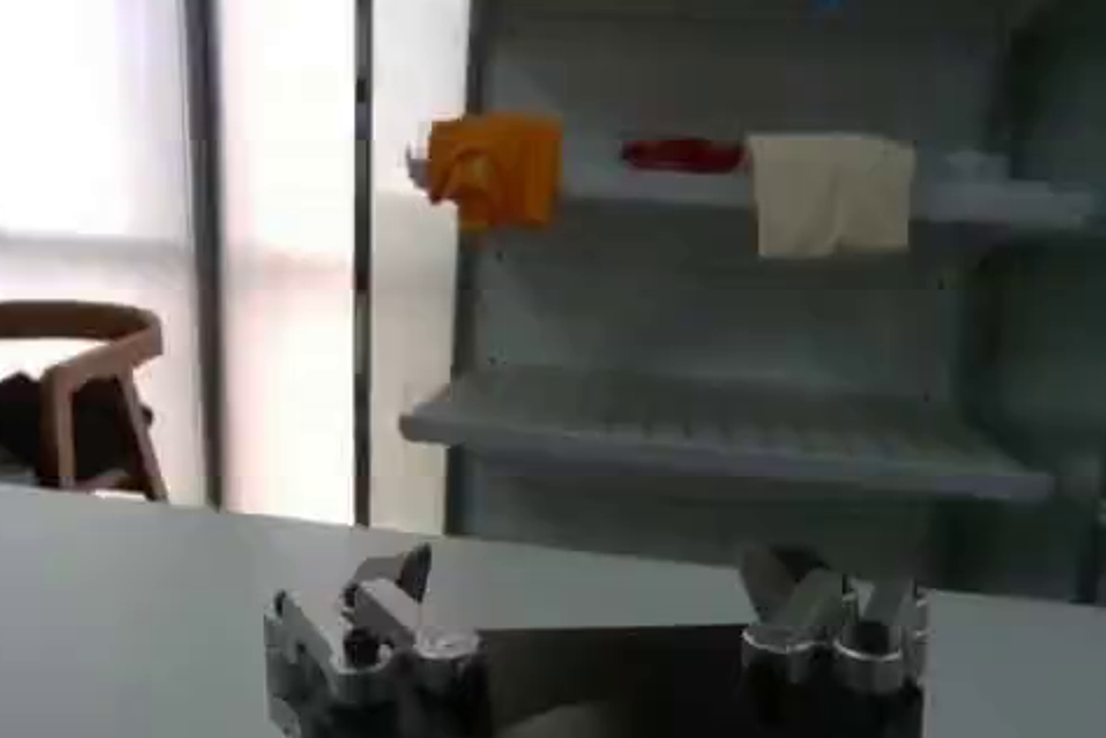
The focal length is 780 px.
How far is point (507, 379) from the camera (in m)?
1.38
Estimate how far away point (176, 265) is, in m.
1.83
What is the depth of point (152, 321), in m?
1.74
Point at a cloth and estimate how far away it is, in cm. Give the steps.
Position in the image: (834, 180)
Edges: (754, 196), (908, 196)
Size in pixels = 908 − 754 = 154 px
Real size ≈ 19.3 cm
Distance from the camera = focal length × real size ÷ size in pixels = 780 × 19.3 ÷ 154 = 97.8 cm
